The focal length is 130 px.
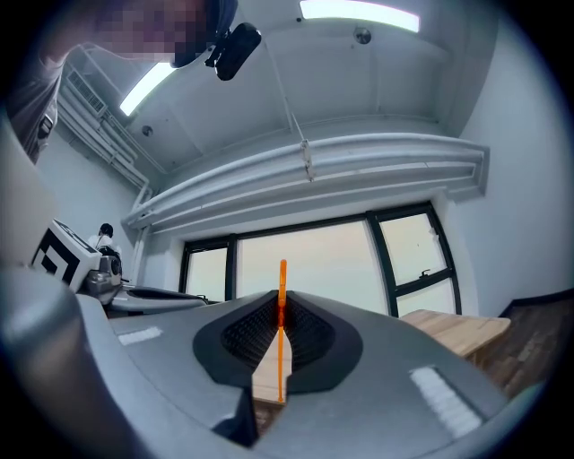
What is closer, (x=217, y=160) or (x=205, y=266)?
(x=205, y=266)

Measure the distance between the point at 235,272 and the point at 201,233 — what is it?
26.23 inches

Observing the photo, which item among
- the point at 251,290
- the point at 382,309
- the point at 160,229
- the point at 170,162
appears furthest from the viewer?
the point at 170,162

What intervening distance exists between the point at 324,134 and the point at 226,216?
1.629 m

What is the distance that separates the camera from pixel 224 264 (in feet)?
5.191

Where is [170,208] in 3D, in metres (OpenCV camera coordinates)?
(-1.409, -0.225, 1.353)

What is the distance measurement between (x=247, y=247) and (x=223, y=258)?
1.150 ft

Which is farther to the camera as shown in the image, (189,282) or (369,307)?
(189,282)

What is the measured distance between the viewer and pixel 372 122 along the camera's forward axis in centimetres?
146.6

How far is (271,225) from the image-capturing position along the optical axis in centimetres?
151.6

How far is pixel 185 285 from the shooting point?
157.8 cm

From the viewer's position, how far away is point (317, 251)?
1.423 m

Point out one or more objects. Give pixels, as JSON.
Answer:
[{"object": "stick", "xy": [281, 333]}]

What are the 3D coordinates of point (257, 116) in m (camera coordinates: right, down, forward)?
(-0.392, -1.524, 1.538)

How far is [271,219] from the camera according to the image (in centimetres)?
136.5

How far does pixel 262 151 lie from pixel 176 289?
227.1 cm

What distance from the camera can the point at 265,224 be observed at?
1.489m

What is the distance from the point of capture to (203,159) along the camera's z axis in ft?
6.674
